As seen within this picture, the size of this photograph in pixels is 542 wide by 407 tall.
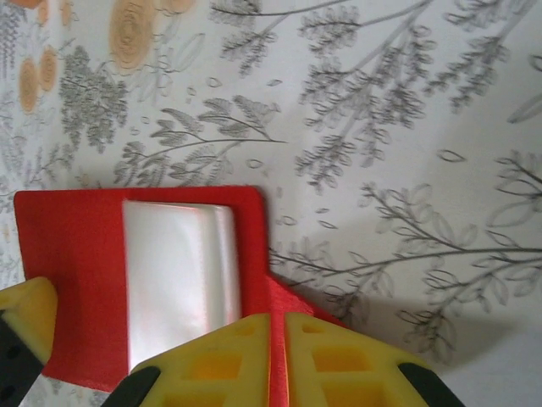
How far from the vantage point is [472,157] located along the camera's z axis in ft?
0.25

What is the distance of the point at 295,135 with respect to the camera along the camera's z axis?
4.08 inches

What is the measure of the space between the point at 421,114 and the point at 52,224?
0.600ft

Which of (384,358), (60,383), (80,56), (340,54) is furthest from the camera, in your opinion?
(60,383)

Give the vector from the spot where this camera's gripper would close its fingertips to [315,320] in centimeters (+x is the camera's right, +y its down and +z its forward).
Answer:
(0.9, -0.6, -0.9)

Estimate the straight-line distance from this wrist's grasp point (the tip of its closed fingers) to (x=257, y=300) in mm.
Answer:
21

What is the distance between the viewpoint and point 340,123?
3.71 inches

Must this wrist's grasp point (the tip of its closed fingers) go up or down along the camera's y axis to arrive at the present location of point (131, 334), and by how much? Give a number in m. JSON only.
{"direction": "down", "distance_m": 0.028}

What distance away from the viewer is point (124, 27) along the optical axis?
16.1 centimetres

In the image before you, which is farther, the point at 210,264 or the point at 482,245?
the point at 210,264

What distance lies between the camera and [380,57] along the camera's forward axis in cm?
8.6

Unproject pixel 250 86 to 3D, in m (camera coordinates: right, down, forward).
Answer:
(-0.008, -0.040, 0.114)

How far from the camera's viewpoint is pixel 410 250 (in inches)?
3.32

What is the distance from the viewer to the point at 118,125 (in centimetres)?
16.9

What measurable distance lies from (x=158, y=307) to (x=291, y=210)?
3.11 inches

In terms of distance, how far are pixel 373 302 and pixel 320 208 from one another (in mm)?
30

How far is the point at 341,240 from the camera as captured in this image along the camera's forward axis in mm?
96

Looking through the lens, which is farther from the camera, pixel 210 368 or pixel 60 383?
pixel 60 383

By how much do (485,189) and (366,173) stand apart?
0.03 m

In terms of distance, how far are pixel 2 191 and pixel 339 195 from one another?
0.34m

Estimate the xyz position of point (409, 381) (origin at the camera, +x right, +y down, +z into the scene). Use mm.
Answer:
(24, 31, 58)

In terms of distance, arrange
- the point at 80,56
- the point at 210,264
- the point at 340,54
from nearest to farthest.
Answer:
the point at 340,54
the point at 210,264
the point at 80,56

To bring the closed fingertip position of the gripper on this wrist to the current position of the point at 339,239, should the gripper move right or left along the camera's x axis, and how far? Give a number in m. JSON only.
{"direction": "right", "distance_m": 0.018}

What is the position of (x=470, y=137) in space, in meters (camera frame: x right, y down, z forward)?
(0.045, -0.015, 0.075)

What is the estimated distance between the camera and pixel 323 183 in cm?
9.9

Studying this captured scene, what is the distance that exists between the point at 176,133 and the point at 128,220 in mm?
48

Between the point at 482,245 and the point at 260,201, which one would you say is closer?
the point at 482,245
